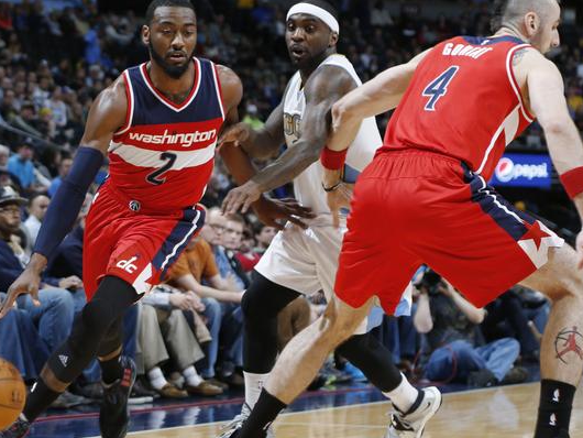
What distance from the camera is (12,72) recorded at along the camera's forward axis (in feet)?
102

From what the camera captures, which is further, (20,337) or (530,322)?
(530,322)

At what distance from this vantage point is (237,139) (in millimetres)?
10136

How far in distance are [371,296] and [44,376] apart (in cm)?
179

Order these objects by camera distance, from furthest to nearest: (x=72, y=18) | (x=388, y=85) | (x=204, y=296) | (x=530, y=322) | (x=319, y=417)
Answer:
(x=72, y=18)
(x=530, y=322)
(x=204, y=296)
(x=319, y=417)
(x=388, y=85)

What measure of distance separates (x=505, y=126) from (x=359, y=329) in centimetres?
198

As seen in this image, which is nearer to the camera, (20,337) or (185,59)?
(185,59)

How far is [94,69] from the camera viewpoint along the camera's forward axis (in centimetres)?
3318

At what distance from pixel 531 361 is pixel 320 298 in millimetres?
4756

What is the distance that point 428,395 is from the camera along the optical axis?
9.97 metres

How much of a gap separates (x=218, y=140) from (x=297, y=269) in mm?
716

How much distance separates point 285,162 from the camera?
359 inches

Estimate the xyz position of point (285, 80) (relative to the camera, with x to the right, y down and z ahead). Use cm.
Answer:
(-11, -255, 3958)

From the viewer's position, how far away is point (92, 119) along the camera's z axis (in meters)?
9.28

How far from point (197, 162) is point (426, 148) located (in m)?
2.24

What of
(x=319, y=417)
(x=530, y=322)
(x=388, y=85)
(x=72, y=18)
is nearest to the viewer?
(x=388, y=85)

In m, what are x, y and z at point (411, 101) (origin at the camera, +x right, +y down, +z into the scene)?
(0.46, -0.45, 8.13)

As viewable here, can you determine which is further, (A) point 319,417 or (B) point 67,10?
(B) point 67,10

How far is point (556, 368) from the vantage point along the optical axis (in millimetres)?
7876

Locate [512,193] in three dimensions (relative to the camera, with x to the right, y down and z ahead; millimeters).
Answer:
(3939, -462, 38177)

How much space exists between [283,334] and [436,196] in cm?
853

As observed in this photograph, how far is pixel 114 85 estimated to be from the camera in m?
9.53

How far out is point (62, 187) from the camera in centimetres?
892
